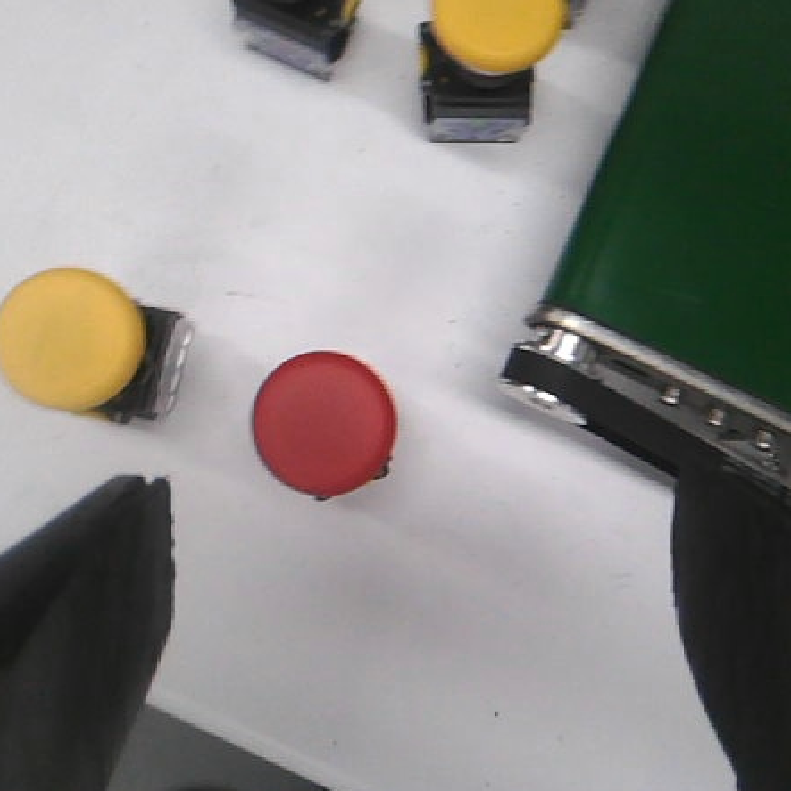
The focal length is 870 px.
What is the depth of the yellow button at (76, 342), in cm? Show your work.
Real span ≈ 3.8 cm
Edge pixels: (3, 305), (135, 372)
Span in pixels = √((135 − 3)² + (372 − 305)²) = 148 px
Depth = focal length × real span / span in pixels = 870 × 3.8 / 148 = 22.3 cm
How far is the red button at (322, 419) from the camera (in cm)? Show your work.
Real span ≈ 3.8 cm
Edge pixels: (301, 355), (347, 492)
Span in pixels = √((347 − 301)² + (492 − 355)²) = 145 px
Depth = focal length × real span / span in pixels = 870 × 3.8 / 145 = 22.8 cm
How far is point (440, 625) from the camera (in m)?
0.295
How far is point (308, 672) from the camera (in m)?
0.291
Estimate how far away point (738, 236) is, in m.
0.247
